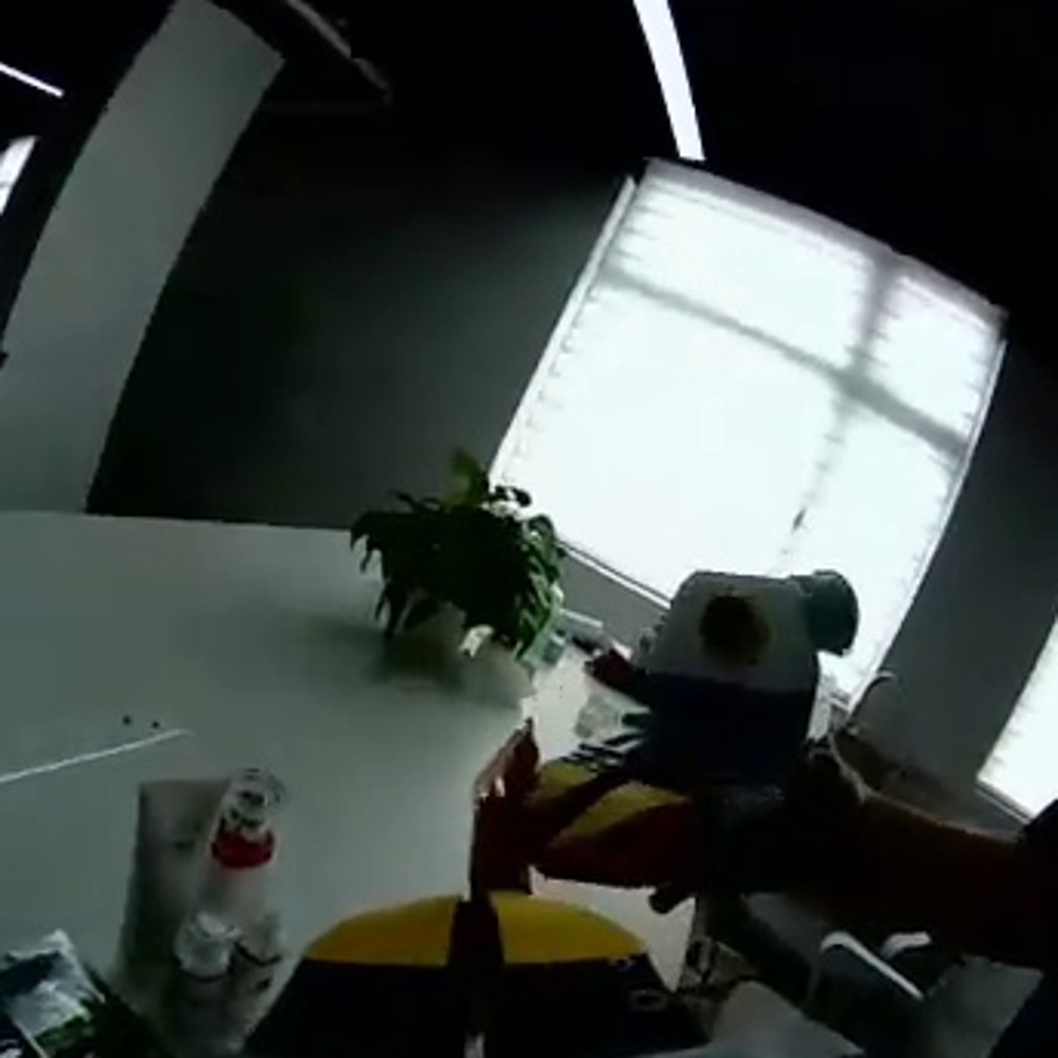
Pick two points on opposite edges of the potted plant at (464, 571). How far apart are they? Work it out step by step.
Actual span ≈ 35.2 cm
Opposite edges: (414, 496), (522, 657)
Span in the image = √((522 - 414)² + (657 - 496)²) = 194 px
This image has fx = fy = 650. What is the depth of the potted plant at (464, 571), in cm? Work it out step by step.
Distance from the camera = focal length · actual span / span in the image = 650 · 35.2 / 194 = 117.9 cm
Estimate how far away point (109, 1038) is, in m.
0.288
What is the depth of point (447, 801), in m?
0.762
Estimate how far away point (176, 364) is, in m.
3.280
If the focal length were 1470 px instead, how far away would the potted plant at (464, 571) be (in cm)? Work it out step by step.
Distance from the camera = focal length · actual span / span in the image = 1470 · 35.2 / 194 = 266.7 cm
